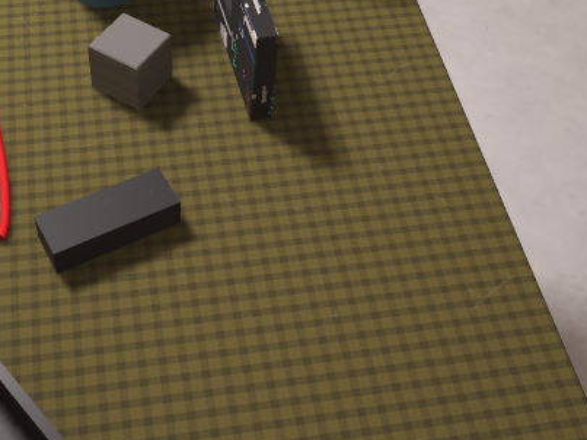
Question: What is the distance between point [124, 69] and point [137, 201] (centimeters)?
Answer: About 11.5 centimetres.

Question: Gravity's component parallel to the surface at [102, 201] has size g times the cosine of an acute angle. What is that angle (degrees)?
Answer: About 90°.

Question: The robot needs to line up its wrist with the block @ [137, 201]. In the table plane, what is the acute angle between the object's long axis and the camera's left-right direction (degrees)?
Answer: About 31°.

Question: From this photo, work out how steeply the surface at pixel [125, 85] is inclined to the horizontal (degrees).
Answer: About 90°.

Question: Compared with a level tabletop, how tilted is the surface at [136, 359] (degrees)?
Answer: About 0°.

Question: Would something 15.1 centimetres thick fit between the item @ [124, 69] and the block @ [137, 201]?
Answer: No.

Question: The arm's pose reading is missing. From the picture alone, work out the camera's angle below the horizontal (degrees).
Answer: About 53°.

